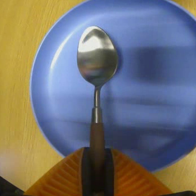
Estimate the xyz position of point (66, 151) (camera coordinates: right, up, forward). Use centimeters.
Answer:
(-3.4, -6.8, 19.2)

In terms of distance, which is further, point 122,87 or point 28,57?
point 28,57

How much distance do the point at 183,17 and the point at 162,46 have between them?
4.0cm

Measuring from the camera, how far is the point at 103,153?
0.135 m

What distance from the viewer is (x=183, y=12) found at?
13.6 centimetres

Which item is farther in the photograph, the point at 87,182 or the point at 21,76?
the point at 21,76

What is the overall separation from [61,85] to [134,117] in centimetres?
9.3

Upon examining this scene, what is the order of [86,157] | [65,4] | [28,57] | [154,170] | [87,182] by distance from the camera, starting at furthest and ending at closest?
[28,57]
[65,4]
[154,170]
[86,157]
[87,182]

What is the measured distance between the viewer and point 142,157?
168 millimetres

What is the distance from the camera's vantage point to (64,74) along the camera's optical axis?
0.211 m

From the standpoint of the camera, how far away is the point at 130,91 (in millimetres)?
180

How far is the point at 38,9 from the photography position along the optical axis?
0.821 feet

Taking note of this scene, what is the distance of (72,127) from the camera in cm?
20.5

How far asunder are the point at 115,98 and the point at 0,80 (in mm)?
210

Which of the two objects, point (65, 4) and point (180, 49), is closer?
point (180, 49)

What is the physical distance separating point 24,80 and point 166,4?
8.58 inches

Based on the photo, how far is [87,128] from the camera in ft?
0.650

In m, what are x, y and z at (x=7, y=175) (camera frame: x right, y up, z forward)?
(-0.167, -0.169, 0.283)

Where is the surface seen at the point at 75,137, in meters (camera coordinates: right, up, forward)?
(-0.025, -0.052, 0.202)

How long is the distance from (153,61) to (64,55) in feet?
0.339

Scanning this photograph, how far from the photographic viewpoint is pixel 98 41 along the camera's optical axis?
182 millimetres

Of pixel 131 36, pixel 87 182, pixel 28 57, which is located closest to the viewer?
pixel 87 182

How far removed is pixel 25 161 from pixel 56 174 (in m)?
0.183
